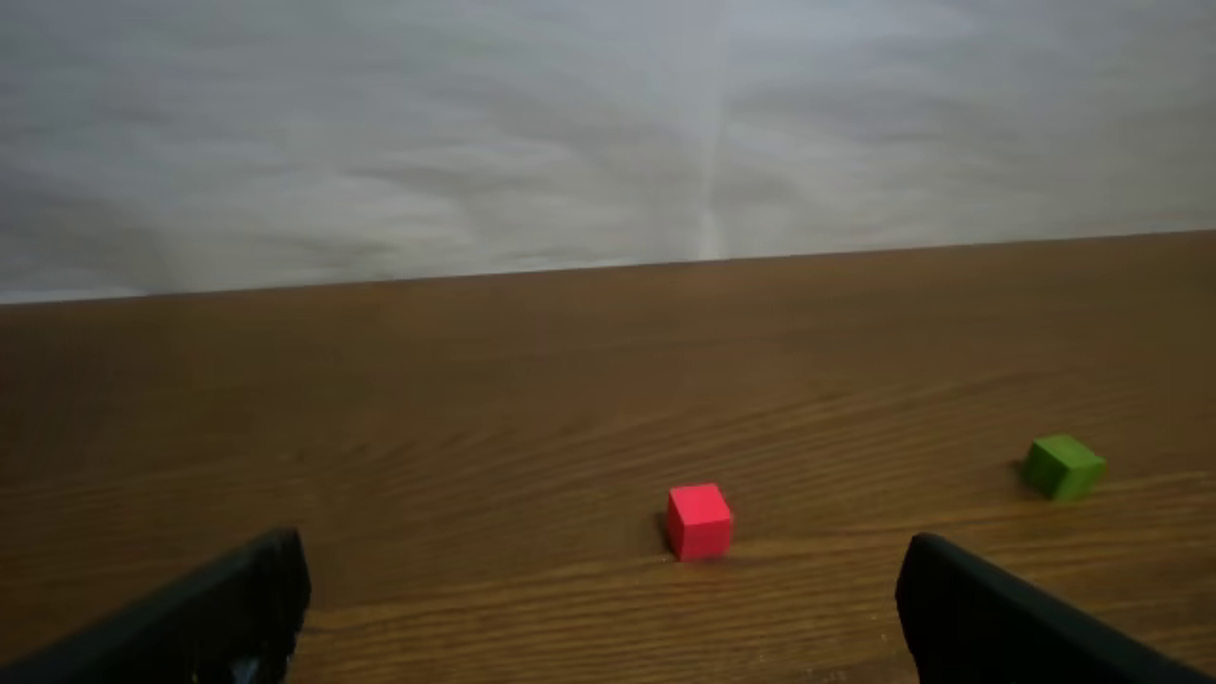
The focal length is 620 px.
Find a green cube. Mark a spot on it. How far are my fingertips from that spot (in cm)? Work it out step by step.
Where the fingertips would meet: pixel (596, 571), depth: about 9.6 cm
Green cube: pixel (1064, 466), depth: about 35.3 cm
Ahead = object depth - fingertip depth = 35.3 - 9.6 = 25.7 cm
Right of the fingertips: about 27.2 cm
Down from the fingertips: about 3.5 cm
Total distance = sqrt(ahead^2 + right^2 + down^2) = sqrt(25.7^2 + 27.2^2 + 3.5^2) = 37.6 cm
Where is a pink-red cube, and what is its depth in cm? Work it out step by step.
Pixel: (700, 519)
Opposite edges: (695, 484), (703, 560)
Apparent size = sqrt((703 - 695)^2 + (560 - 484)^2) = 76 px
Physical size: about 3.9 cm
Depth = focal length * physical size / apparent size = 620 * 3.9 / 76 = 31.8 cm
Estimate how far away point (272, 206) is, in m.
0.577
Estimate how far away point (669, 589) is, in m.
0.302
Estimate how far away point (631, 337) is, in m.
0.528
